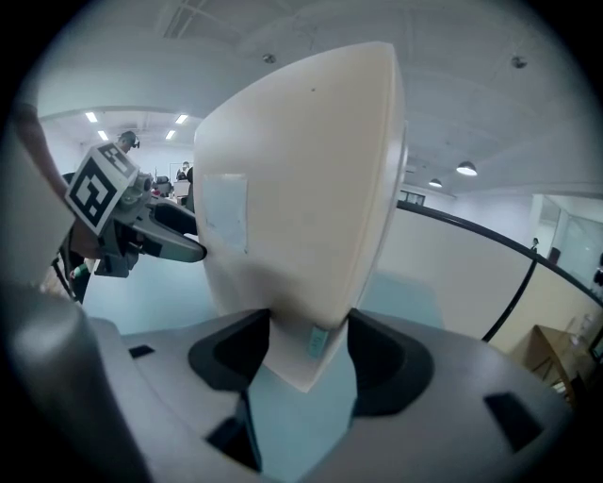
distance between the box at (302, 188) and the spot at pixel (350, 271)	0.048 meters
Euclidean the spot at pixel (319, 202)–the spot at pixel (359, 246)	0.028 meters
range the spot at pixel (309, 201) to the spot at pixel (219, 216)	0.090 meters
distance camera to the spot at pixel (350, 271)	0.067 meters
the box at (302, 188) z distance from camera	0.070 meters
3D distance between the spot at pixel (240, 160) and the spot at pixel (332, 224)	0.081 meters
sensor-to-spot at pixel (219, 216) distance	0.112 meters
